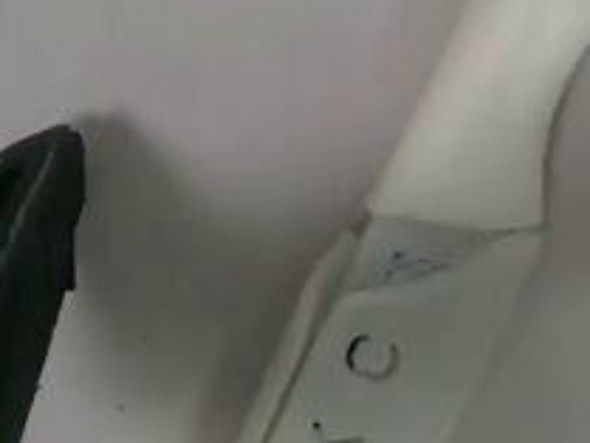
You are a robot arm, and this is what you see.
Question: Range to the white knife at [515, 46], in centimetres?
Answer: 11.6 centimetres

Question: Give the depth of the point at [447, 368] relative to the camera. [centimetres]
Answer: 12.9 centimetres

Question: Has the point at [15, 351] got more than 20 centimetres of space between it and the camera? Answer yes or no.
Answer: no

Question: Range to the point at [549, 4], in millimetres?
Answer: 114 millimetres

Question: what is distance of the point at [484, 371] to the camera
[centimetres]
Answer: 13.1 centimetres

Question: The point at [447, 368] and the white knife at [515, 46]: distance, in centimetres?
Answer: 4.5 centimetres

